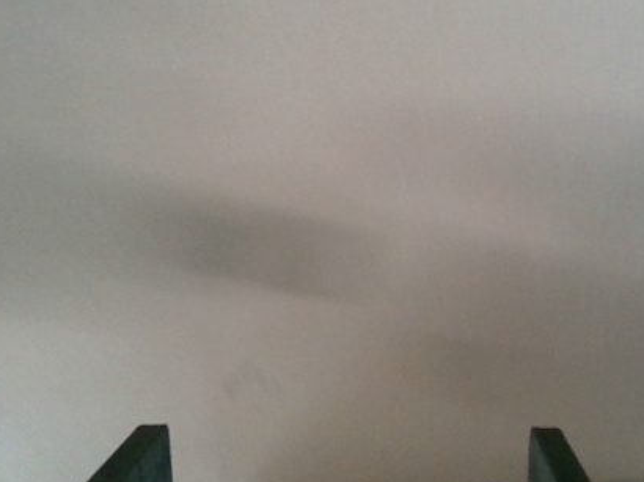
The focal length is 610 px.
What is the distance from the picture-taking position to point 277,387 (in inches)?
11.19

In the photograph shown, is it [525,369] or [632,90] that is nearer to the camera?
[632,90]

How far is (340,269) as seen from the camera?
257 mm

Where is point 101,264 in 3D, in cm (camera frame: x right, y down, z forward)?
(-9.0, 1.0, 26.2)

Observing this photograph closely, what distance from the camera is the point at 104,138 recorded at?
0.787 ft

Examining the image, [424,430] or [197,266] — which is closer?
[197,266]

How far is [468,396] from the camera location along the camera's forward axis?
282 mm

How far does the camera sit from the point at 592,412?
0.925ft

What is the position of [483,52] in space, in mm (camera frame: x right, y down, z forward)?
(59, -69, 217)

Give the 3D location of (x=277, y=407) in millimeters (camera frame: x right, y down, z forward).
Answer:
(-20, 78, 289)

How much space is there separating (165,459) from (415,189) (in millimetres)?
136

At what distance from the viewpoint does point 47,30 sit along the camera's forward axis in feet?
0.737

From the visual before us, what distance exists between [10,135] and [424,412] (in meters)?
0.210

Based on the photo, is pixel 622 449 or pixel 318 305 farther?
pixel 622 449

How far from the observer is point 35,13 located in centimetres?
22.2

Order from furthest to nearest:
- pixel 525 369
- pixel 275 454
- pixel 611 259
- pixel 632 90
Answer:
pixel 275 454
pixel 525 369
pixel 611 259
pixel 632 90

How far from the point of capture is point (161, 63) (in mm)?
226

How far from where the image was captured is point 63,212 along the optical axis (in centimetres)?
25.4

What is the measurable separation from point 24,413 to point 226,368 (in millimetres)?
98

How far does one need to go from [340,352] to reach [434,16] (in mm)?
148

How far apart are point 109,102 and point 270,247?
0.082 m

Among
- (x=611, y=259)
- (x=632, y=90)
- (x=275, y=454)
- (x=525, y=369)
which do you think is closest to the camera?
(x=632, y=90)

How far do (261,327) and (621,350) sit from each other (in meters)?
0.163
